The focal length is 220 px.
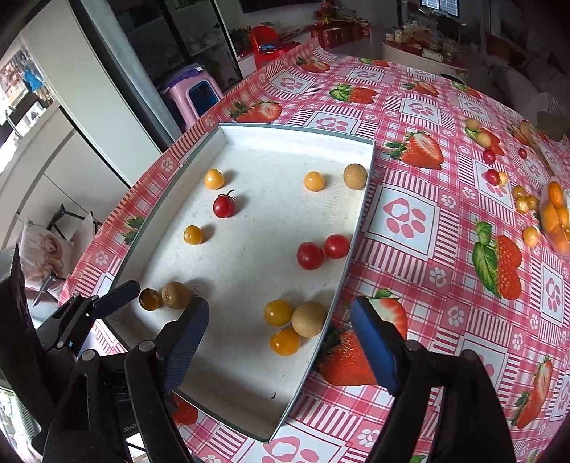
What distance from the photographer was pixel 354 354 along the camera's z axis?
151mm

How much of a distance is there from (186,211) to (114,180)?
1179mm

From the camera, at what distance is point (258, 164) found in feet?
0.87

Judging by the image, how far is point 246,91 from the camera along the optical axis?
1.080 ft

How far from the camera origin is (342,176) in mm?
236

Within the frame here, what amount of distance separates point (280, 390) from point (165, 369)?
117mm

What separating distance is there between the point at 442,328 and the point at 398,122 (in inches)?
11.23

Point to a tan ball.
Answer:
(308, 319)

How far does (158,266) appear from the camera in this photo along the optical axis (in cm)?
21.8

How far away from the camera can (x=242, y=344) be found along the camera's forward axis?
0.17m

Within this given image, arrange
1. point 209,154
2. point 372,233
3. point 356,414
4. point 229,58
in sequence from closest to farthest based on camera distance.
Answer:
point 356,414
point 372,233
point 209,154
point 229,58

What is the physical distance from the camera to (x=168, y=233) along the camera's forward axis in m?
0.24

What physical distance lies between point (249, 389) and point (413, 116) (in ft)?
1.36

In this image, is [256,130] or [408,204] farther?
[256,130]

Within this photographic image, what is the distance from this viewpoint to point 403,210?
0.20 meters

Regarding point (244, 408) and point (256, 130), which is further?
point (256, 130)

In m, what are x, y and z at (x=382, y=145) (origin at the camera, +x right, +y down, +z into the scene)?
(0.128, -0.114, 0.258)

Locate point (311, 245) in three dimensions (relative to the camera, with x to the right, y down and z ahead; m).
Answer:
(0.022, 0.012, 0.181)
